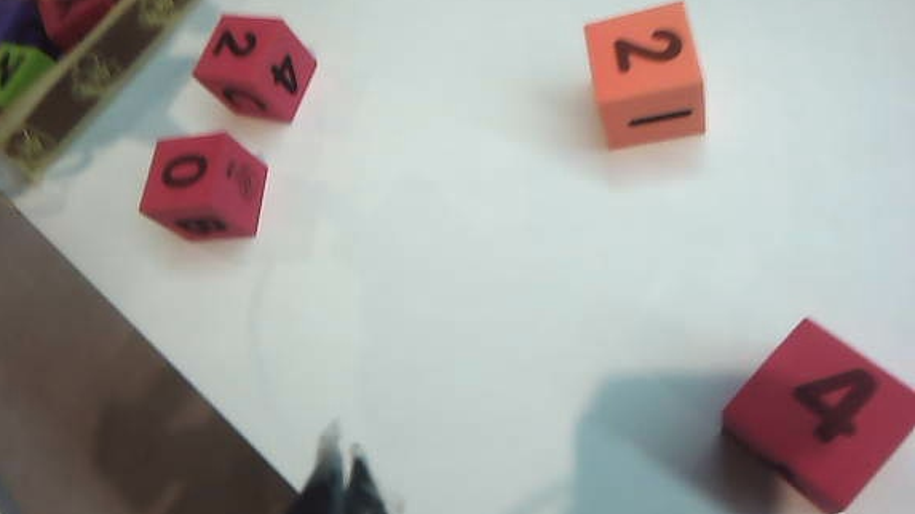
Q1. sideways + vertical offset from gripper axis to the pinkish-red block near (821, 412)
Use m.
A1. right: 0.157m, down: 0.129m

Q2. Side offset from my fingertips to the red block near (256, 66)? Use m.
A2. left: 0.097m

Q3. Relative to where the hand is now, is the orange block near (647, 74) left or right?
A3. right

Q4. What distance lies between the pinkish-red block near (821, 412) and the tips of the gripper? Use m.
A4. approximately 0.240m

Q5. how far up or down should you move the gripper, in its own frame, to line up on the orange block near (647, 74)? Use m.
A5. down: 0.055m

